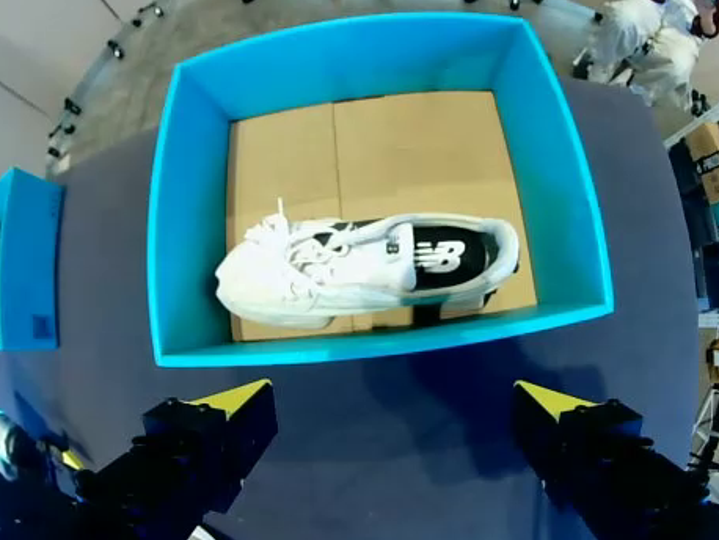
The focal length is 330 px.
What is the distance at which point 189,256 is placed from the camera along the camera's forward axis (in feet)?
0.969

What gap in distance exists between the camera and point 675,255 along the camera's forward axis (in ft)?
1.056

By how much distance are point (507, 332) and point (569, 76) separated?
5.506ft

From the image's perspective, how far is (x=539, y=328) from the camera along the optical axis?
206 millimetres

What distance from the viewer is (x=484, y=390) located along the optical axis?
33.5cm

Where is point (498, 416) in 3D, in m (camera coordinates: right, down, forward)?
(0.156, 0.171, 0.330)

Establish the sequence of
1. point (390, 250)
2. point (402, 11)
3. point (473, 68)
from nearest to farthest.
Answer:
point (390, 250) < point (473, 68) < point (402, 11)

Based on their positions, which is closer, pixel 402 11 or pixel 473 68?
pixel 473 68

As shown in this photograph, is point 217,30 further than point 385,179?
Yes

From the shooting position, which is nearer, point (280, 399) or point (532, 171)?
point (532, 171)

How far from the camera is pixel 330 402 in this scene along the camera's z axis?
35.1 cm

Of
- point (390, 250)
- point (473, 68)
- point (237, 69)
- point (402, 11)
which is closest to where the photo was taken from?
point (390, 250)

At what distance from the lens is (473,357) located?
341 millimetres

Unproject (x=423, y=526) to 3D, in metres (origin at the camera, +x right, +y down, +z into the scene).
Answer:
(0.070, 0.325, 0.320)

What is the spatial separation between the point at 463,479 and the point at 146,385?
1.426 feet

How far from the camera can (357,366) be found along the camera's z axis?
0.353 meters

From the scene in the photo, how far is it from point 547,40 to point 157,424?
6.522ft

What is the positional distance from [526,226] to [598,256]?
138 millimetres

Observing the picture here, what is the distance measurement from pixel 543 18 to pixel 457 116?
5.767ft

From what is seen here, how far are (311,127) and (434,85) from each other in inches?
6.41

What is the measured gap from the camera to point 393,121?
37.5 cm

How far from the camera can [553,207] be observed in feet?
0.908

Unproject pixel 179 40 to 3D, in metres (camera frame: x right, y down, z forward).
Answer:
(-1.125, -1.355, 1.407)
